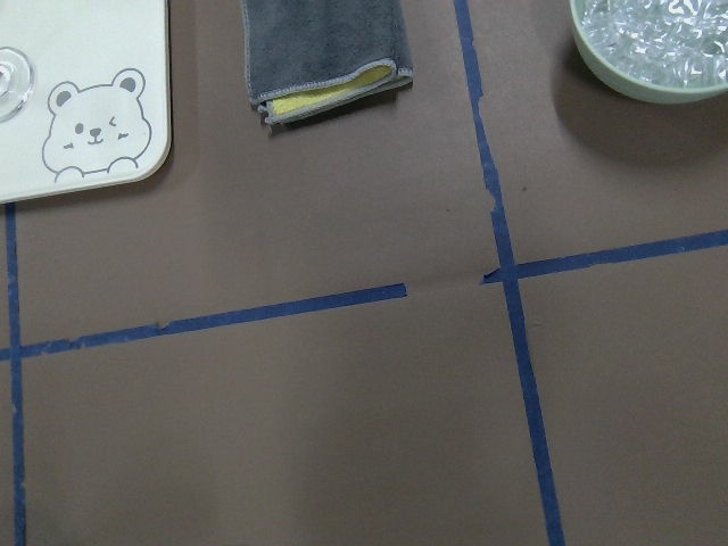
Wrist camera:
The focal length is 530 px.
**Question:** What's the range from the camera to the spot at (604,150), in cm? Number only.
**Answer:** 36.4

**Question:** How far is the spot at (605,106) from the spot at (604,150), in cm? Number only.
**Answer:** 3.3

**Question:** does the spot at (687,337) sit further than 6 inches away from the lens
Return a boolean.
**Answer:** true

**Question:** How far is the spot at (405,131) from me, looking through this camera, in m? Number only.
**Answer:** 0.393

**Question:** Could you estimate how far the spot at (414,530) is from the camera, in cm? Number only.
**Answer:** 35.3

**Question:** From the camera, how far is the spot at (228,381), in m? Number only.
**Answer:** 0.391

